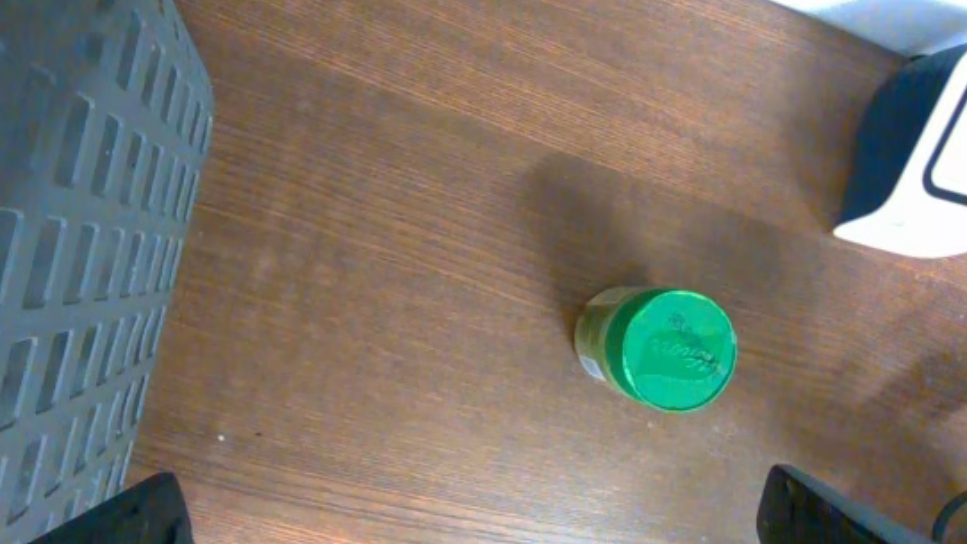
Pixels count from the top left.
Relative to the gripper, the gray basket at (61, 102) is on the left.
Aligning the fingers with the gray basket, as seen in the wrist camera, takes a vertical move of 2.0 inches up.
Measured from the camera, the gray basket is 6.3 inches away.
